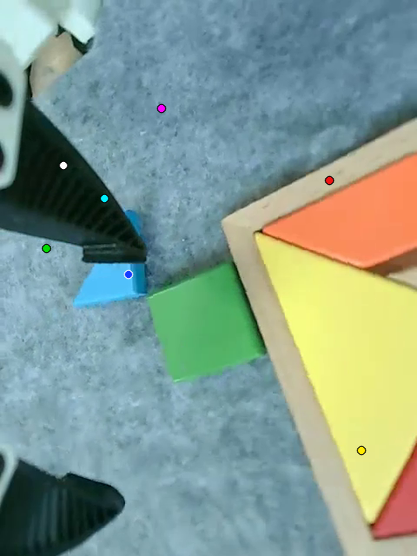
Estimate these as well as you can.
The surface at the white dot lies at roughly 8.8cm from the camera.
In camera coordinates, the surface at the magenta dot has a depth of 15.7cm.
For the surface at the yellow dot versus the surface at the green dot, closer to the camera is the surface at the yellow dot.
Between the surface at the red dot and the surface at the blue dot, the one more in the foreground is the surface at the red dot.
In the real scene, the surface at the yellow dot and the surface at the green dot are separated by 15.3cm, point to point.
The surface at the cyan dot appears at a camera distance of 10.2cm.
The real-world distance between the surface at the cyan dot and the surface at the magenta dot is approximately 7.4cm.
